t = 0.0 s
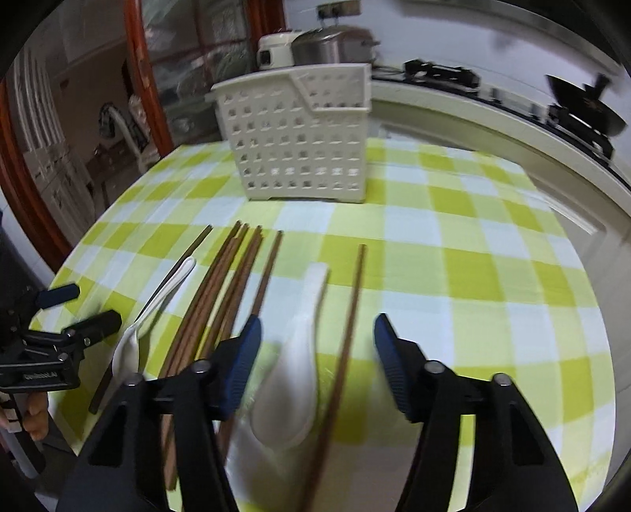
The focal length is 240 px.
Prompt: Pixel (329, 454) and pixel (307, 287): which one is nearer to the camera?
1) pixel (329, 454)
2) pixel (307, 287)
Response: 1) pixel (329, 454)

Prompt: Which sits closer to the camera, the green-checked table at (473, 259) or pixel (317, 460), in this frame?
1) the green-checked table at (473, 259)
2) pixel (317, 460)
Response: 2) pixel (317, 460)

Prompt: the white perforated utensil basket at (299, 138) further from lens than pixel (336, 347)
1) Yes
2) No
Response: 1) Yes

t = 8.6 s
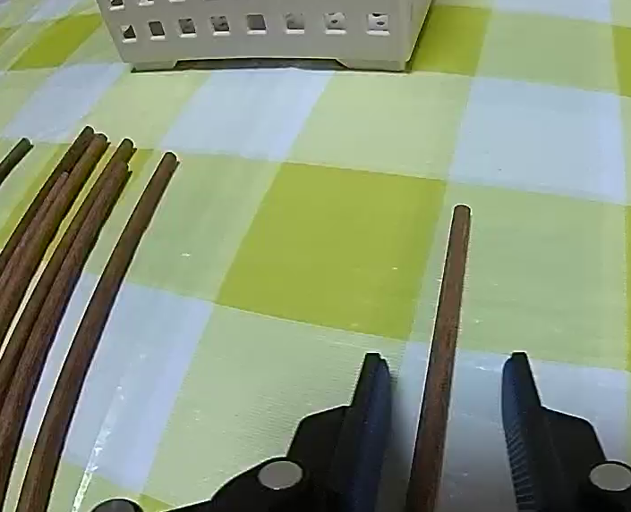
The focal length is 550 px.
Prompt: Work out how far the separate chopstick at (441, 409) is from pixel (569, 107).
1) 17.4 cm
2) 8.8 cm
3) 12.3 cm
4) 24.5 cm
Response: 3) 12.3 cm

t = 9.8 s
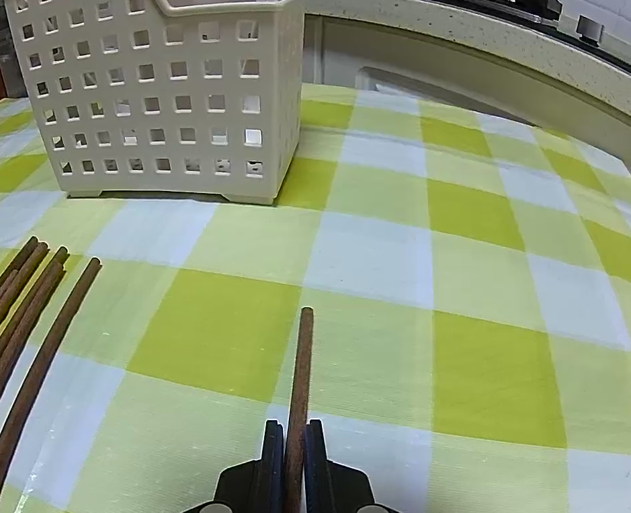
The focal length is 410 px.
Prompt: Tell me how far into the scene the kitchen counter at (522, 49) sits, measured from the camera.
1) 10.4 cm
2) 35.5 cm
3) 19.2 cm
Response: 2) 35.5 cm

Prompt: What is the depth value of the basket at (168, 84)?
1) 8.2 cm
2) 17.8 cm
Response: 2) 17.8 cm

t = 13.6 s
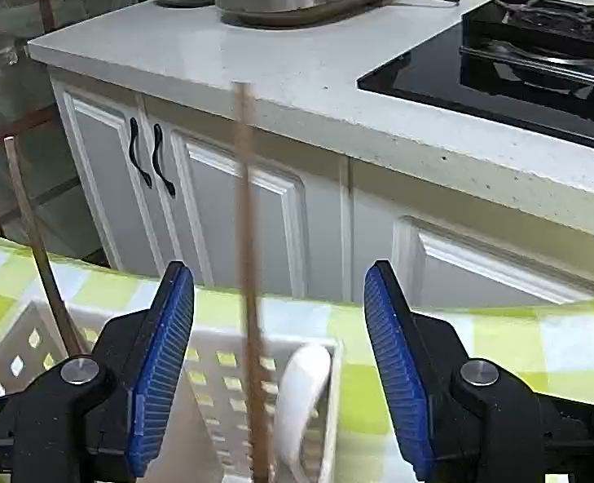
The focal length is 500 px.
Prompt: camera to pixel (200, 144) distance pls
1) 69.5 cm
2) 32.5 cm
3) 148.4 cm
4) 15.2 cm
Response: 1) 69.5 cm

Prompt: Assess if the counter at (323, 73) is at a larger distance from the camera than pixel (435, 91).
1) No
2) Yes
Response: 2) Yes

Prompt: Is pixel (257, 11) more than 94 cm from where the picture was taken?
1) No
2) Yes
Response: 1) No

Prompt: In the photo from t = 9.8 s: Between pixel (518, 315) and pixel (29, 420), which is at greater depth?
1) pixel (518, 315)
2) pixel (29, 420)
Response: 1) pixel (518, 315)

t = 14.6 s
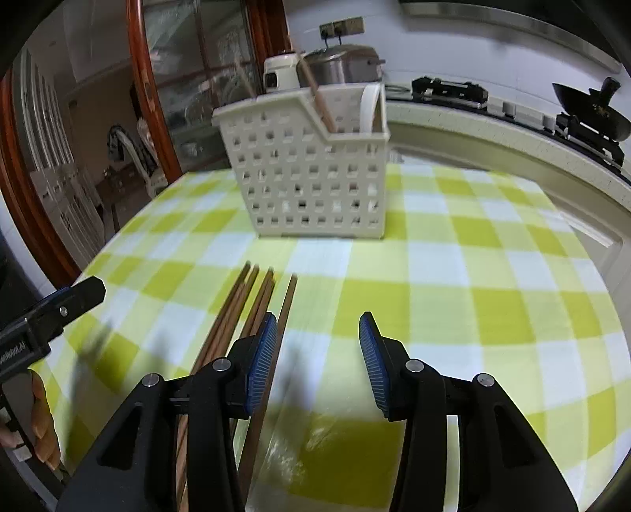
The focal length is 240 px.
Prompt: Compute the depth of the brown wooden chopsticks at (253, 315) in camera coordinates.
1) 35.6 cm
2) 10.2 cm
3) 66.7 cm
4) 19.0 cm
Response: 4) 19.0 cm

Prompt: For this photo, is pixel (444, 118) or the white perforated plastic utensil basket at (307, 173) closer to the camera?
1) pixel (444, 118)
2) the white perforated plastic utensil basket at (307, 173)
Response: 2) the white perforated plastic utensil basket at (307, 173)

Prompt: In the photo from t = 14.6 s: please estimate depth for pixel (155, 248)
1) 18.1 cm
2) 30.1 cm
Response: 2) 30.1 cm

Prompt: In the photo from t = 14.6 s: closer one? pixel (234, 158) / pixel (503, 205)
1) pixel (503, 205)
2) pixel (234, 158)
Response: 2) pixel (234, 158)

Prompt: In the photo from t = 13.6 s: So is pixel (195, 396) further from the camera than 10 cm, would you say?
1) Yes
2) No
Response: 1) Yes

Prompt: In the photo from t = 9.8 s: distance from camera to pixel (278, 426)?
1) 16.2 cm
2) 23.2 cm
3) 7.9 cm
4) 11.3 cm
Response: 4) 11.3 cm

